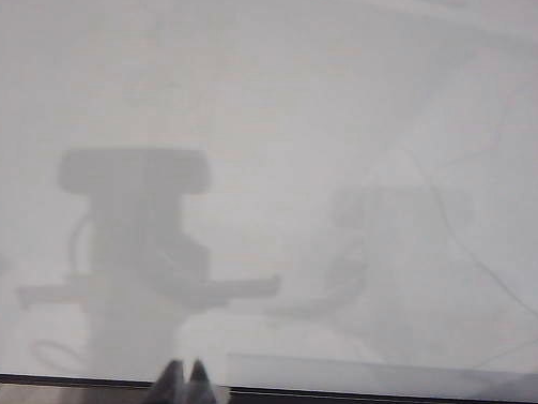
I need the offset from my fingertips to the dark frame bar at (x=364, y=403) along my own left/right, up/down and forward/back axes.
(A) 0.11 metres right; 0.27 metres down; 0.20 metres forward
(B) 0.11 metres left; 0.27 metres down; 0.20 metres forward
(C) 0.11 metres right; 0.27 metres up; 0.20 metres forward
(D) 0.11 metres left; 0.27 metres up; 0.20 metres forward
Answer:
(A)
